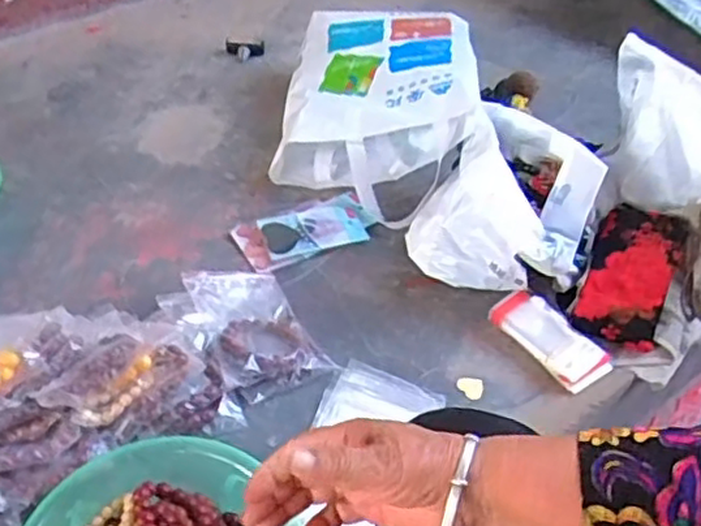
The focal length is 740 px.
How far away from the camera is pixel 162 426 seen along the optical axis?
2.439ft

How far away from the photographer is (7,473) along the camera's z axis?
67.6 centimetres

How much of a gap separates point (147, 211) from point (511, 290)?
0.510 m

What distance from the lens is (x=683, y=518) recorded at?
1.286ft

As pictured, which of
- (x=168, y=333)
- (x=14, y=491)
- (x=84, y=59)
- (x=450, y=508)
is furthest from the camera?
(x=84, y=59)

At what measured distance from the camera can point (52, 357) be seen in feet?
2.360

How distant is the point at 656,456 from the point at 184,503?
1.425 feet

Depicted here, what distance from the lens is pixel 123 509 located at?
26.09 inches

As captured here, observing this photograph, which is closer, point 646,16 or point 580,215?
point 580,215

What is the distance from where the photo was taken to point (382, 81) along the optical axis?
1.071m

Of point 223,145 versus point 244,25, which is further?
point 244,25

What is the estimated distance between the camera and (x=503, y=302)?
35.12 inches

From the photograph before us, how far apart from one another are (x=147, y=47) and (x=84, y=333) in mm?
752

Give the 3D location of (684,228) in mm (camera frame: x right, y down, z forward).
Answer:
(409, -42, 906)

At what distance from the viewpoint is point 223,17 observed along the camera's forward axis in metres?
1.505

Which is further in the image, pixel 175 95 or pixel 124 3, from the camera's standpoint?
pixel 124 3

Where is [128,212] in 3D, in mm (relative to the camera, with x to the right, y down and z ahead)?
(-310, -70, 1033)

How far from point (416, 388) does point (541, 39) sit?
0.886 m

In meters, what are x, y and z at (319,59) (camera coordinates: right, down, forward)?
(-0.048, -0.318, 1.153)

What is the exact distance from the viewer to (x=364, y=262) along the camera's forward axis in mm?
968

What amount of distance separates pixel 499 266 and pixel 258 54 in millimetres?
700

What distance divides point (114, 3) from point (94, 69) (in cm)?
25.5

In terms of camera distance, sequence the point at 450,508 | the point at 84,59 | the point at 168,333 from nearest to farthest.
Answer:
the point at 450,508 → the point at 168,333 → the point at 84,59
